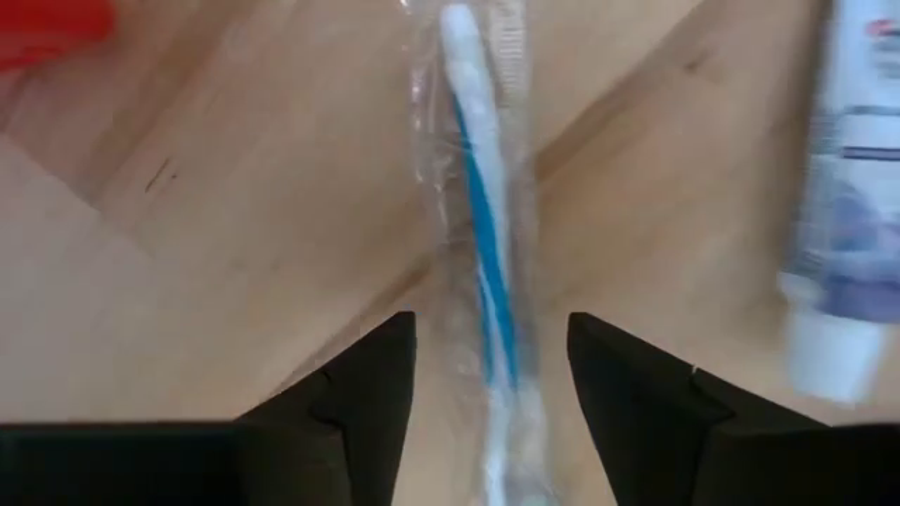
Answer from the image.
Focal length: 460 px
Relative to the end effector, the white tube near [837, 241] falls on the right.
To bring the jaws onto the wrapped toothbrush vertically in the wrist view, the gripper should travel 2.1 cm up.
In the left-right direction, the wrapped toothbrush is displaced from the claw by 0.4 cm to the left.
Ignoring sideways offset, the wrapped toothbrush is ahead of the fingertips along the tool axis by 0.8 cm.
